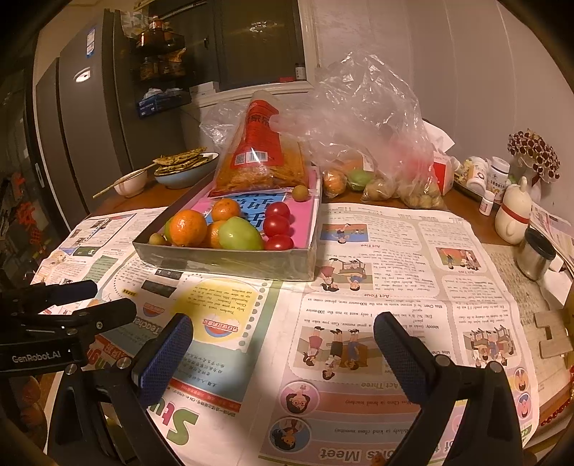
Measure the width of the green fruit @ (238, 235) from the image. Use a full sentence. -> The true width of the green fruit @ (238, 235) is 1.6 inches.
What's the depth of the red tomato @ (280, 241) in this frame? Use a full sentence. -> The camera sees the red tomato @ (280, 241) at a depth of 8.4 inches.
Say how far the green fruit @ (238, 235) is from the red tomato @ (280, 241). Use a full sentence. -> The actual distance between the green fruit @ (238, 235) and the red tomato @ (280, 241) is close to 1.6 inches.
